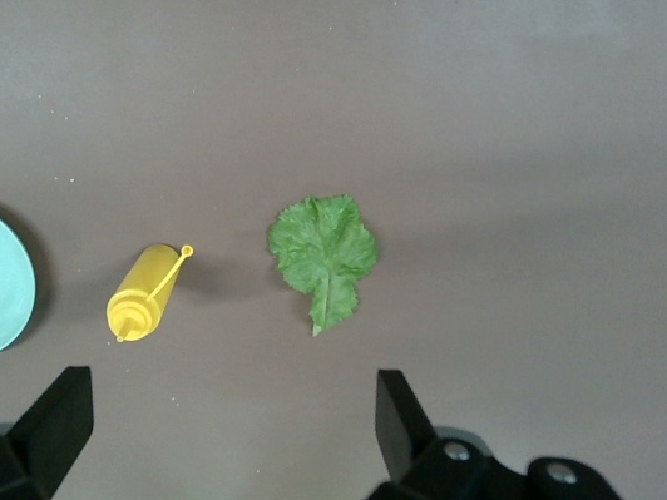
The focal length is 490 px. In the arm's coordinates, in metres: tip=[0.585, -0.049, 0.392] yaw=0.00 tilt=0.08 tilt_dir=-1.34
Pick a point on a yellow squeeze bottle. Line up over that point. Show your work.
Yellow squeeze bottle: pixel (136, 307)
Spot straight below the gripper: (252, 191)
Offset right in the picture ~ -0.101 m
Offset up in the picture ~ -0.076 m
Picture right, in the arm's axes = (cos(yaw), sin(yaw)) = (cos(0.00), sin(0.00)) = (1.000, 0.000)
Picture up, in the arm's axes = (-sin(yaw), cos(yaw)) = (0.000, 1.000)
Move = offset right * picture right + offset up * picture up = -0.101 * (1.000, 0.000) + (-0.076) * (0.000, 1.000) = (-0.101, -0.076) m
Target = tip + move = (0.585, -0.049) + (-0.101, -0.076) = (0.484, -0.125) m
Length of the move = sqrt((-0.101)**2 + (-0.076)**2) = 0.126 m
Already lined up (within 0.02 m)? 0.126 >= 0.02, so no
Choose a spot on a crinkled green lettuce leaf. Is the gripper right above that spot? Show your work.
Crinkled green lettuce leaf: pixel (322, 246)
Spot straight below the gripper: (252, 191)
Offset right in the picture ~ 0.079 m
Offset up in the picture ~ -0.064 m
Picture right, in the arm's axes = (cos(yaw), sin(yaw)) = (cos(0.00), sin(0.00)) = (1.000, 0.000)
Picture up, in the arm's axes = (-sin(yaw), cos(yaw)) = (0.000, 1.000)
Move = offset right * picture right + offset up * picture up = 0.079 * (1.000, 0.000) + (-0.064) * (0.000, 1.000) = (0.079, -0.064) m
Target = tip + move = (0.585, -0.049) + (0.079, -0.064) = (0.664, -0.113) m
Length of the move = sqrt(0.079**2 + (-0.064)**2) = 0.102 m
Lined up (within 0.02 m)? 0.102 >= 0.02, so no
